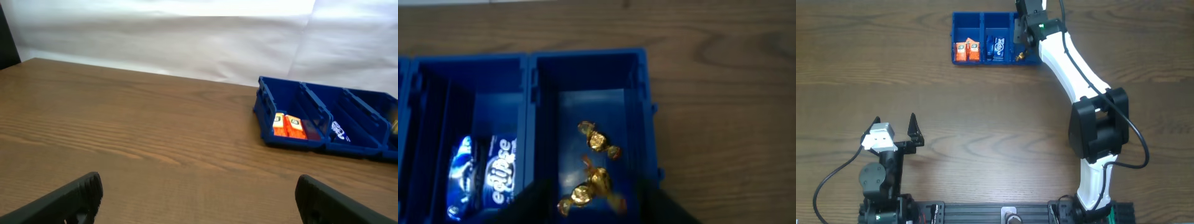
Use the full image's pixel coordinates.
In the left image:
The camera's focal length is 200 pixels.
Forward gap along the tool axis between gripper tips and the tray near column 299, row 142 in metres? about 0.244 m
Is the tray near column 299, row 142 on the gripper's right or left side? right
